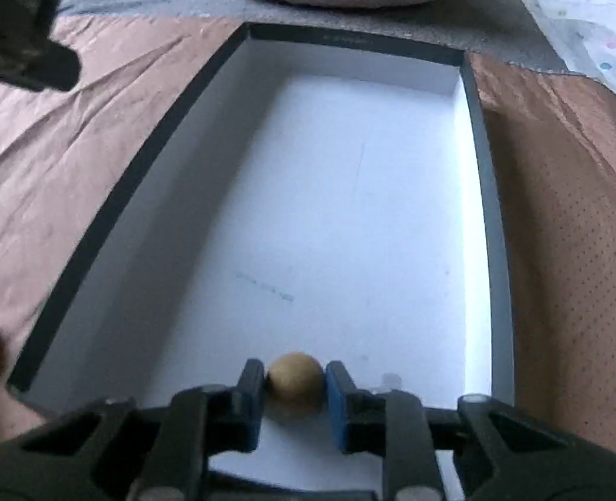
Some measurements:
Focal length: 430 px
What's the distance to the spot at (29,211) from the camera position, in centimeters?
roughly 23.5 centimeters
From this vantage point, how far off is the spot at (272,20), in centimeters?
roughly 43.6 centimeters
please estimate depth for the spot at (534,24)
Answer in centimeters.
roughly 54.6 centimeters
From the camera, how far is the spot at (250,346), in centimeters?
roughly 18.4 centimeters
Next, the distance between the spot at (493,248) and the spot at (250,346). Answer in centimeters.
roughly 11.4 centimeters
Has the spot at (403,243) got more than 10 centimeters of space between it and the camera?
yes
